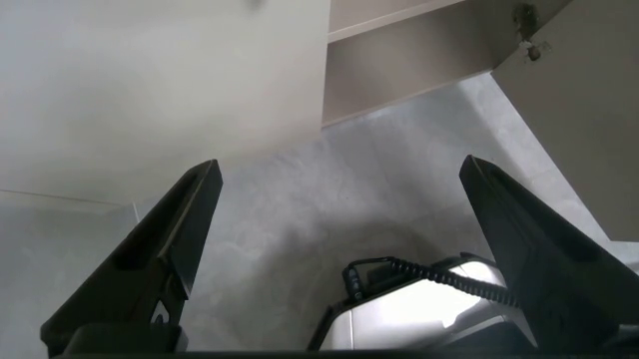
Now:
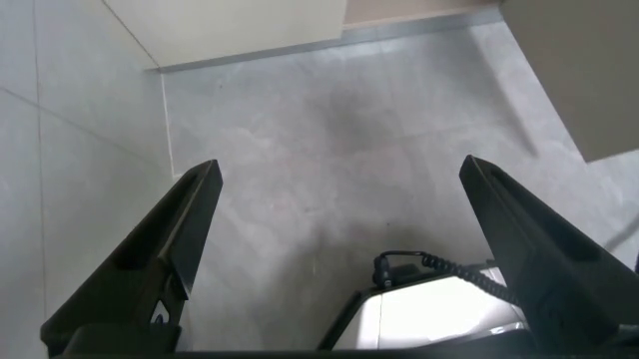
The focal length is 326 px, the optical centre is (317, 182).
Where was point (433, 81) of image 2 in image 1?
[428, 151]
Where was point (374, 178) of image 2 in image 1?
hidden
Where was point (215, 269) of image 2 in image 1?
out of view
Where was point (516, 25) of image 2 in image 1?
[515, 94]
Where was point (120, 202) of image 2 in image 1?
out of view
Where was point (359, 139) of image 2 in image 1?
[356, 232]
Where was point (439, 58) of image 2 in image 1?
[431, 123]
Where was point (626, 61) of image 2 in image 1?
out of view
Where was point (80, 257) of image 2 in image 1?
out of view
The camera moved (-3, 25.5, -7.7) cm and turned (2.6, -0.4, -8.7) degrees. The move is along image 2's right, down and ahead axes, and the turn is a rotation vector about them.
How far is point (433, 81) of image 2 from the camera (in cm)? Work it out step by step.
In image 1: (428, 151)
Lens distortion: small
With the camera's turn undone = (428, 151) rotated by (-2.6, 0.4, 8.7) degrees = (433, 183)
Disparity in y = 183 − 81 = 102 px
Pixels from centre = 183 − 182 = 1 px
Depth = (focal length × move down − pixels from centre × move ahead) ÷ disparity = (326 × 25.5 − 1 × (-7.7)) ÷ 102 = (8313 − (-7.7)) ÷ 102 = 8320.7 ÷ 102 = 81.6 cm
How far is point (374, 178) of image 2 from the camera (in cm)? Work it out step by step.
In image 1: hidden, so can't triangulate
Estimated depth ≈ 75.8 cm
